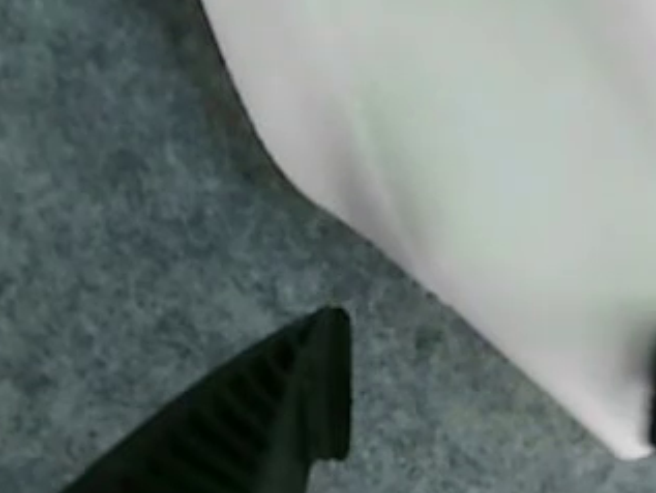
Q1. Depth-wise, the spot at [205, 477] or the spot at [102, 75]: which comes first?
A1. The spot at [205, 477].

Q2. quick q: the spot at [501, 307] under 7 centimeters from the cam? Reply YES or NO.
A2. NO.

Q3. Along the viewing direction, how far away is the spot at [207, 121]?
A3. 14.0 centimeters.

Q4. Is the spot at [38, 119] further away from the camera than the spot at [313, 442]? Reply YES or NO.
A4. YES.

